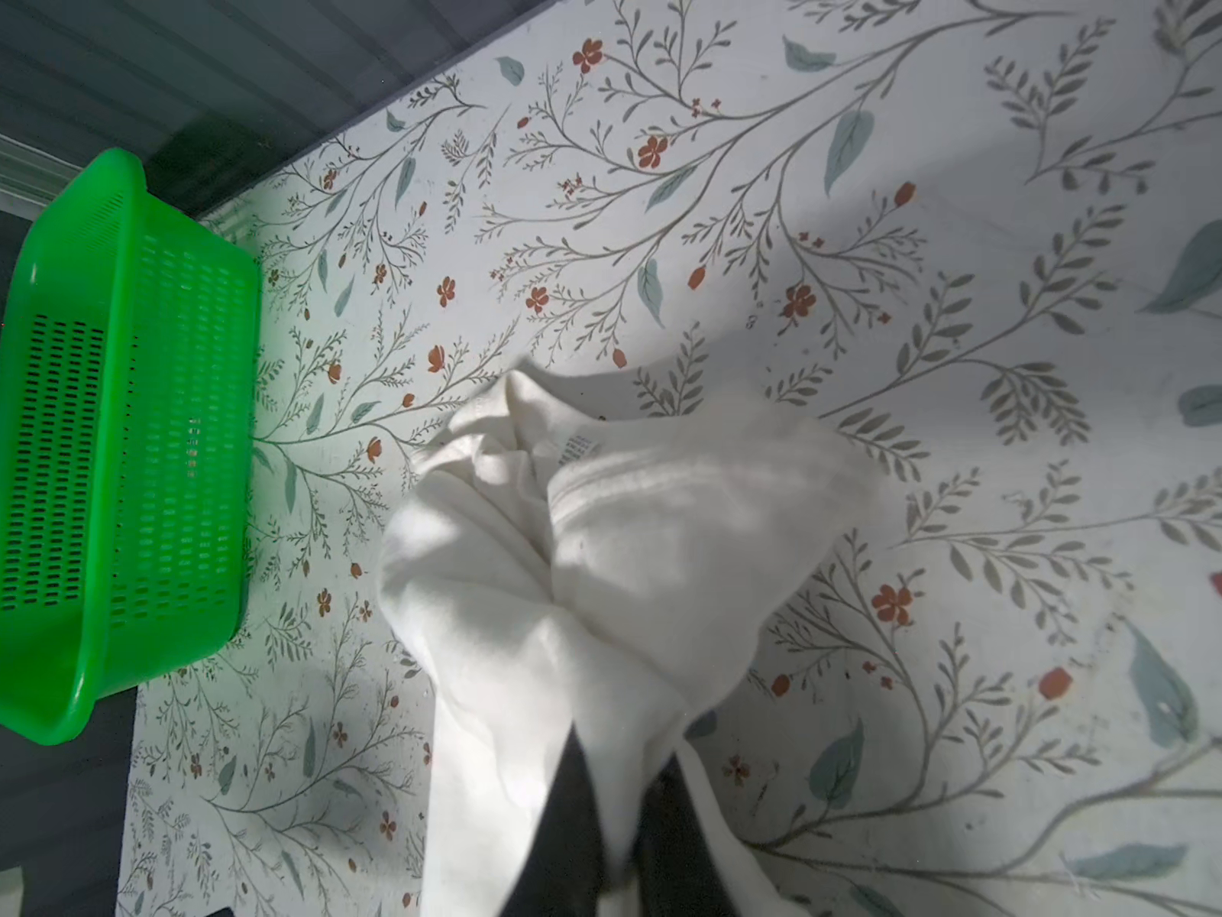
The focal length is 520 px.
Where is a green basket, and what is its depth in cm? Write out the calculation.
Location: (111, 517)
Edge pixels: (96, 699), (145, 186)
Span in pixels = √((145 - 96)² + (699 - 186)²) = 515 px
Physical span ≈ 30.7 cm
Depth = focal length × physical span / span in pixels = 520 × 30.7 / 515 = 31.0 cm
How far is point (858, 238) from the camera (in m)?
0.201
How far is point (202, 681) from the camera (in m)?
0.419
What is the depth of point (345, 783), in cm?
32.0
